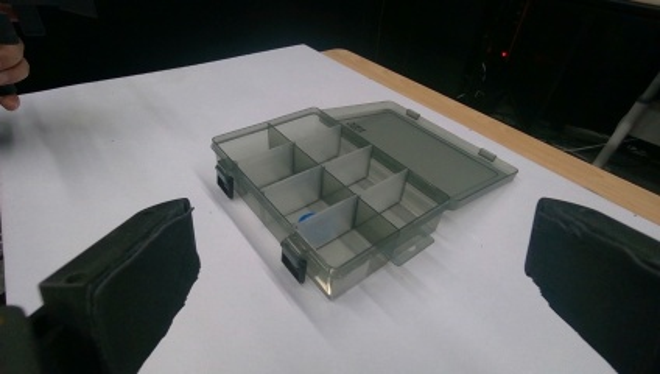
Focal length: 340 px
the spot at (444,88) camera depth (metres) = 1.603
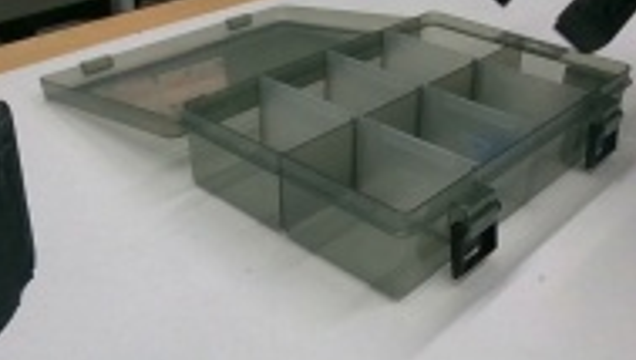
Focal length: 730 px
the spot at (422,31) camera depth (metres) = 0.446
